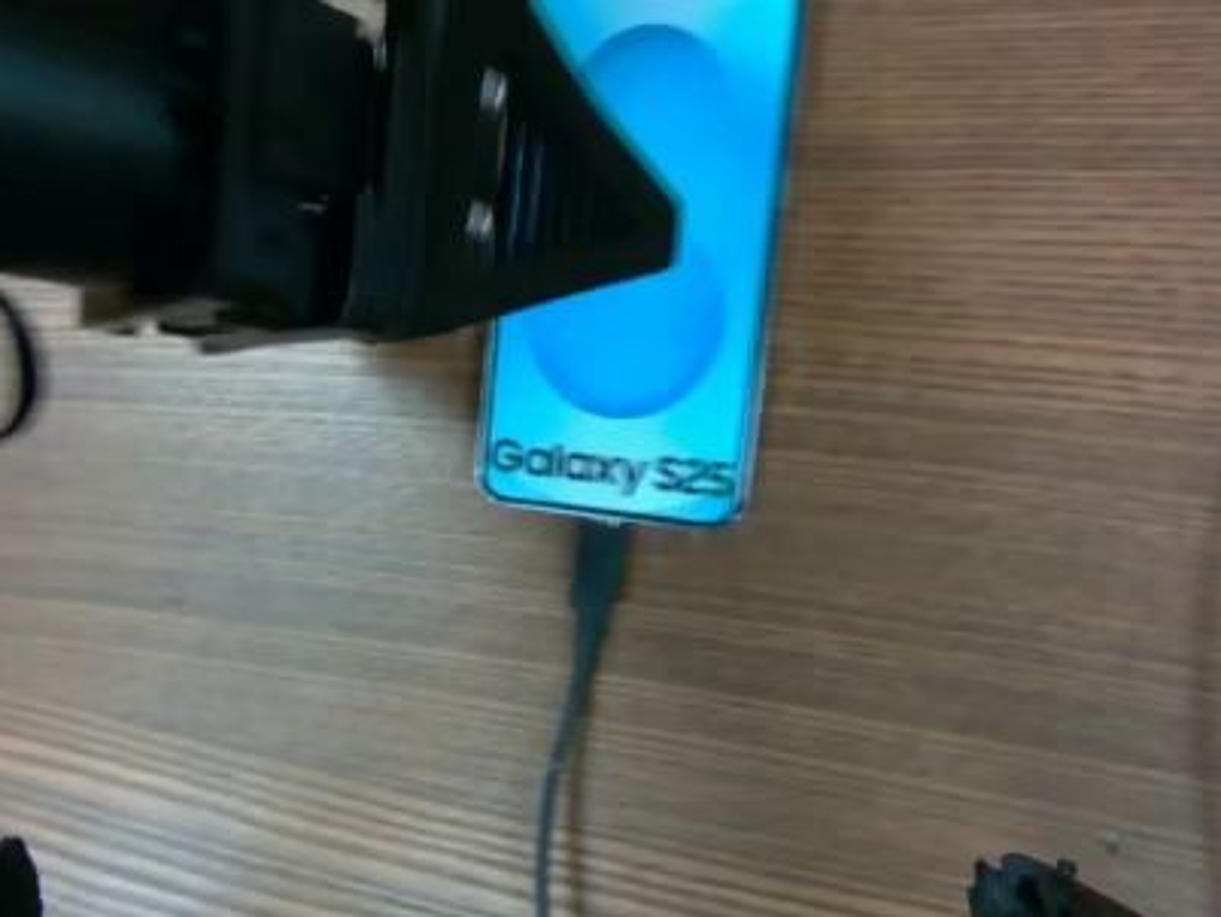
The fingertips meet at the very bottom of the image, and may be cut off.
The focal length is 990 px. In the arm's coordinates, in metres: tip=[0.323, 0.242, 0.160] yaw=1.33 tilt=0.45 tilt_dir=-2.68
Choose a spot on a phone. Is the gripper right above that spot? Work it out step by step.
Phone: at (627, 365)
Spot straight below the gripper: (710, 624)
Error right in the image ≈ -0.022 m
Error up in the image ≈ 0.067 m
Image right, in the arm's axes = (cos(yaw), sin(yaw)) = (cos(1.33), sin(1.33)) = (0.238, 0.971)
Image up, in the arm's axes = (-sin(yaw), cos(yaw)) = (-0.971, 0.238)
Move = error right · image right + error up · image up = -0.022 · (0.238, 0.971) + 0.067 · (-0.971, 0.238) = (-0.070, -0.005) m
New position = tip + move = (0.323, 0.242) + (-0.070, -0.005) = (0.253, 0.237) m
Distance to move = √((-0.070)² + (-0.005)²) = 0.070 m
Lined up (within 0.02 m)? 0.070 ≥ 0.02, so no
